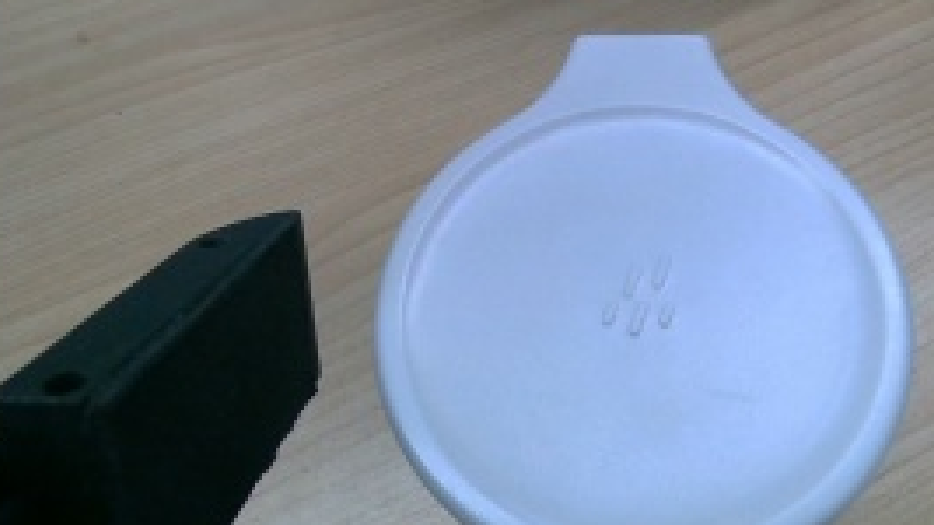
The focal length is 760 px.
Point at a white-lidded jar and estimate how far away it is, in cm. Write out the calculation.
Position in the image: (645, 341)
Edge pixels: (458, 154), (824, 520)
Size in the image = sqrt((824 - 458)^2 + (520 - 154)^2) = 518 px
Real size: about 5.7 cm
Distance = focal length * real size / size in the image = 760 * 5.7 / 518 = 8.4 cm
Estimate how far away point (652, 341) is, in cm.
8.3
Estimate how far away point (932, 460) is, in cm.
19.5
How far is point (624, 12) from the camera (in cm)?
29.6
